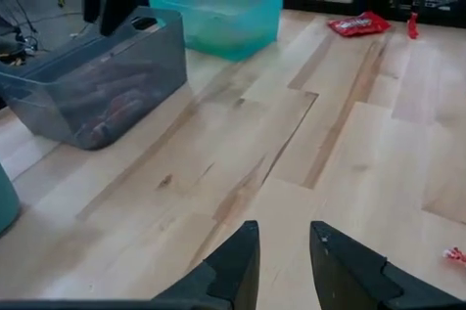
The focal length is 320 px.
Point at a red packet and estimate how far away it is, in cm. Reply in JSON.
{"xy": [363, 24], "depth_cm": 51.1}
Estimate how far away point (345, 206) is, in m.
0.26
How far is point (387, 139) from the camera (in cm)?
31.9
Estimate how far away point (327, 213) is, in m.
0.26
